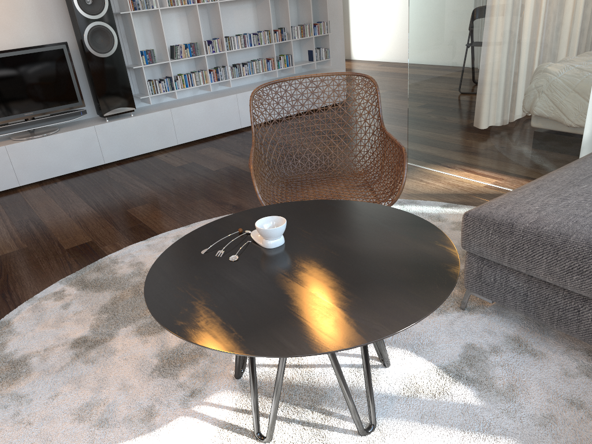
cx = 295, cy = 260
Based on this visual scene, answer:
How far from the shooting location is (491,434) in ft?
4.57

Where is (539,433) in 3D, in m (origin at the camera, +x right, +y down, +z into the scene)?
(0.66, 0.47, 1.38)

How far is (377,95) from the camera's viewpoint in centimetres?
261

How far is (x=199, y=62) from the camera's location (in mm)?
4545

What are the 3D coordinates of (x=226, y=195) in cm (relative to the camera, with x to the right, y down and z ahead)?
(-44, -41, 326)

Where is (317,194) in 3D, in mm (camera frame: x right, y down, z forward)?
(107, -335, 2595)

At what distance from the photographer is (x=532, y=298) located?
1637 mm

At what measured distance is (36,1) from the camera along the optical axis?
12.4 feet

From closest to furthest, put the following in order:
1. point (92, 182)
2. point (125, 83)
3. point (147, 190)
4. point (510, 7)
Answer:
point (510, 7) → point (147, 190) → point (92, 182) → point (125, 83)

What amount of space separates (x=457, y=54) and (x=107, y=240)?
7.23ft

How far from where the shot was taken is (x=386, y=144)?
2584mm

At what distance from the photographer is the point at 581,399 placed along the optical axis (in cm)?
147

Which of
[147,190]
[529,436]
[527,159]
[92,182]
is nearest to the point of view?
[529,436]

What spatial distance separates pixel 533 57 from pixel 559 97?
0.24m

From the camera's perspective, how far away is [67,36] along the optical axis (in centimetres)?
396

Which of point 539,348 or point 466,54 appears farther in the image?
point 466,54

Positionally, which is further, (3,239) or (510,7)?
(3,239)

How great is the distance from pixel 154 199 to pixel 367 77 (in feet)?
5.13

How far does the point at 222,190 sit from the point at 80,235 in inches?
36.1

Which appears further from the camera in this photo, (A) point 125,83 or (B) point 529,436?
(A) point 125,83

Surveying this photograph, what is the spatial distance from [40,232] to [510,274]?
2.59 m

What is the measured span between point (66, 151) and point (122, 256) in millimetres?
1765

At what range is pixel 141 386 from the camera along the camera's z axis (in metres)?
1.70
